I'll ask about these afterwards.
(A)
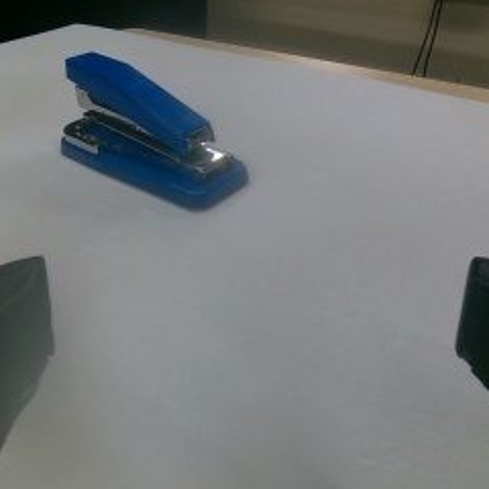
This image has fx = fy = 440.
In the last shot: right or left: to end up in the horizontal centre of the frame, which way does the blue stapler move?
right
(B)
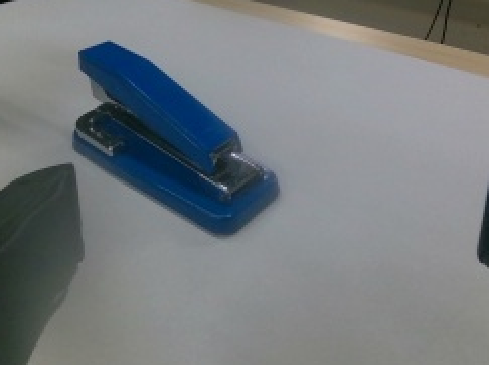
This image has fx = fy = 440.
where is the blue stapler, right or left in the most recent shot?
left
